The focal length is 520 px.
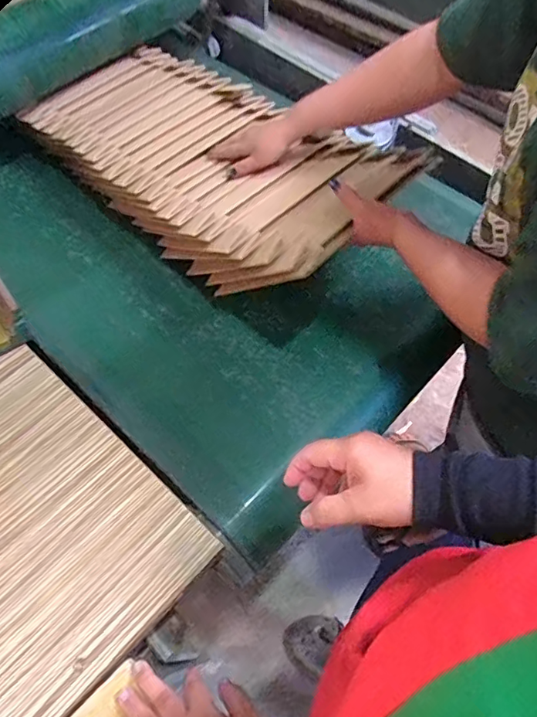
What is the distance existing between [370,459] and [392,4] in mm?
2270

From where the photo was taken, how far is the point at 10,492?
627 millimetres

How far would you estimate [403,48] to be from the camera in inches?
26.07

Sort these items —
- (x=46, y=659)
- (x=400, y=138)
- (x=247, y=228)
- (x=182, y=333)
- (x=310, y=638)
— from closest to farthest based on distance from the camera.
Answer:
1. (x=46, y=659)
2. (x=247, y=228)
3. (x=182, y=333)
4. (x=400, y=138)
5. (x=310, y=638)

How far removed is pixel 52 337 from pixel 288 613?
2.815 feet

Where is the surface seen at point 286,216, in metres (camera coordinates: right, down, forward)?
(0.025, -0.194, 0.718)

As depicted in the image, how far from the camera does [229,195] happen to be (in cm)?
77.9

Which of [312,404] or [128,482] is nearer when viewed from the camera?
[128,482]

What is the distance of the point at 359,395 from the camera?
2.472 ft

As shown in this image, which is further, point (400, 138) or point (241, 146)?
point (400, 138)

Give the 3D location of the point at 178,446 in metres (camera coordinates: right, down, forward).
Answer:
(-0.119, 0.117, 0.695)

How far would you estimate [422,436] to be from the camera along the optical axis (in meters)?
1.495

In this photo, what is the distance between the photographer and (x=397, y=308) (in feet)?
2.721

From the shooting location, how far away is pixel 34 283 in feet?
2.863

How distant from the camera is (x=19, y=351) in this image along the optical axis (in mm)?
722

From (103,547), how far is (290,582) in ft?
2.556

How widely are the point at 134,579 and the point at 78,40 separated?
36.47 inches

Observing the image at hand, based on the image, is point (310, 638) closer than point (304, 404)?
No

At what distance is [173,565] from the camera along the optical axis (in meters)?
0.594

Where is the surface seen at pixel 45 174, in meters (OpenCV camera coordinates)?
(-0.427, -0.353, 1.007)

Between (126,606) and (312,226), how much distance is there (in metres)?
0.501

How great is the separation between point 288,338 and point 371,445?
16.03 inches

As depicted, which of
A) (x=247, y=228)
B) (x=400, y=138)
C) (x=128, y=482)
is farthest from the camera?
(x=400, y=138)
